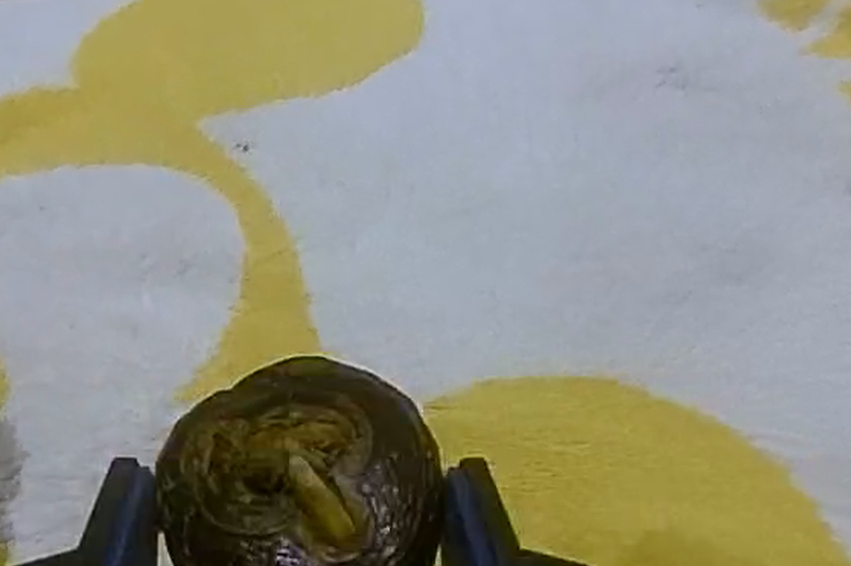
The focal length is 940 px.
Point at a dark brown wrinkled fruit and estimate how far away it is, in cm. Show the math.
Location: (297, 489)
Edge pixels: (160, 498), (439, 498)
Span in the image = 439 - 160 = 279 px
Real span ≈ 3.5 cm
Distance from the camera = focal length × real span / span in the image = 940 × 3.5 / 279 = 11.8 cm
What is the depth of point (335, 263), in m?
0.266
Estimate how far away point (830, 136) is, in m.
0.245
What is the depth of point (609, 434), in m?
0.204
